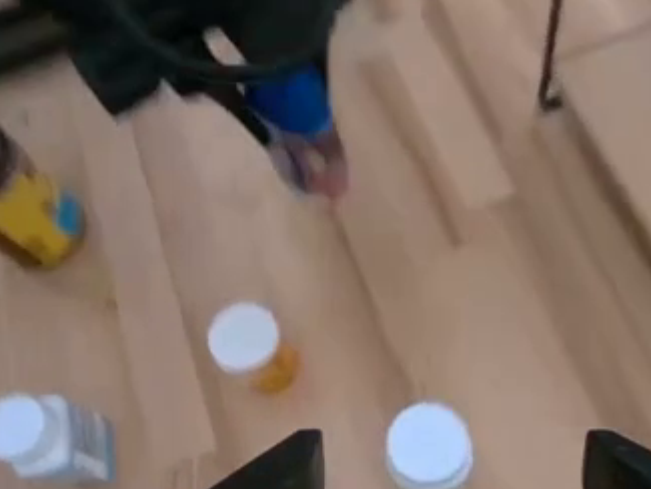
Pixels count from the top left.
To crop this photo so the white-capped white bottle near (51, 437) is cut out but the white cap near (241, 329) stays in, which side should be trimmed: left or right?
Left.
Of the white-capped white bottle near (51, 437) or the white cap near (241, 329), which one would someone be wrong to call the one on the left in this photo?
The white cap.
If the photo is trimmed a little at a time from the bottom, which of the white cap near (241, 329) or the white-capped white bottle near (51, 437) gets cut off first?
The white-capped white bottle.
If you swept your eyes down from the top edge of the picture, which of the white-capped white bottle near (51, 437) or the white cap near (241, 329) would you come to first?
The white cap.
